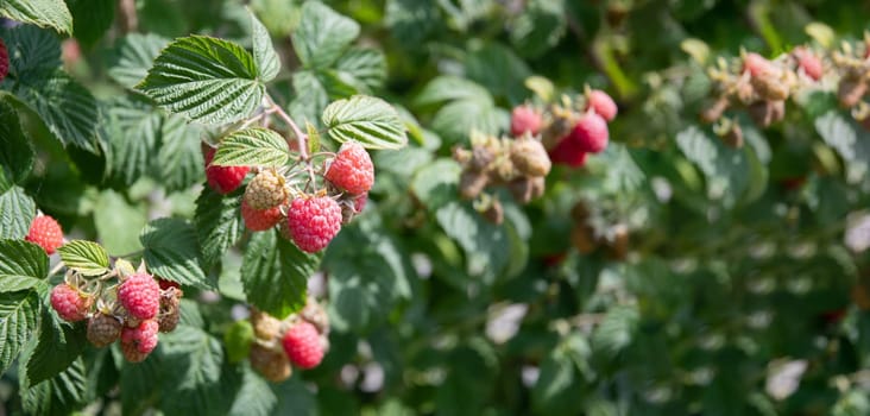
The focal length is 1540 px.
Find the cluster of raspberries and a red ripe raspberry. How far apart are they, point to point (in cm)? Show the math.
Cluster of raspberries: pixel (300, 205), depth: about 56.3 cm
Red ripe raspberry: pixel (314, 222), depth: about 55.8 cm
Gap across the image: about 0.9 cm
Depth gap = 56.3 - 55.8 = 0.5 cm
Distance = sqrt(gap across the image^2 + depth gap^2) = sqrt(0.9^2 + 0.5^2) = 1.0 cm
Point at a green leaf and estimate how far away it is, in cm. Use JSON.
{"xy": [206, 80], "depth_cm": 58.6}
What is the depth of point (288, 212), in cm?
57.2
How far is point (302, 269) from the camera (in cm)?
63.4
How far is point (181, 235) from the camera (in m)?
0.615
